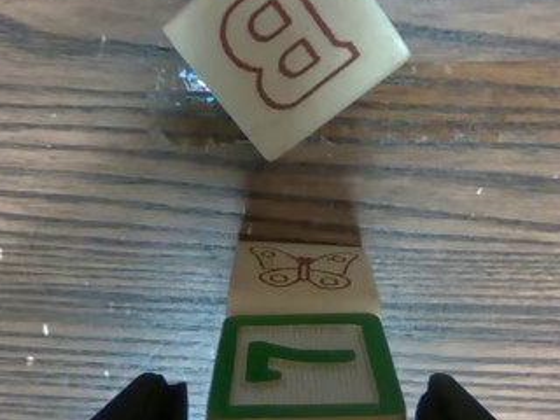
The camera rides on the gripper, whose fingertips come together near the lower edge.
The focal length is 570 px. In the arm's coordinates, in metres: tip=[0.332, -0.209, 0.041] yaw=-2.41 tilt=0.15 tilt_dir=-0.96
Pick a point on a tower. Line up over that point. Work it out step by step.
Tower: pixel (307, 366)
Spot straight below the gripper: (275, 282)
Offset right in the image ≈ 0.004 m
Offset up in the image ≈ 0.009 m, after correcting for the viewing angle (in raw pixels, the point is below the landing spot)
Image right, in the arm's axes = (cos(yaw), sin(yaw)) = (cos(-2.41), sin(-2.41)) = (-0.744, -0.668)
Image up, in the arm's axes = (-sin(yaw), cos(yaw)) = (0.668, -0.744)
Move = offset right * image right + offset up * image up = 0.004 * (-0.744, -0.668) + 0.009 * (0.668, -0.744) = (0.003, -0.009) m
Goal = tip + move = (0.332, -0.209) + (0.003, -0.009) = (0.335, -0.218) m
Length of the move = sqrt(0.003^2 + (-0.009)^2) = 0.009 m
Lined up before the move (within 0.02 m)? 0.009 < 0.02, so yes
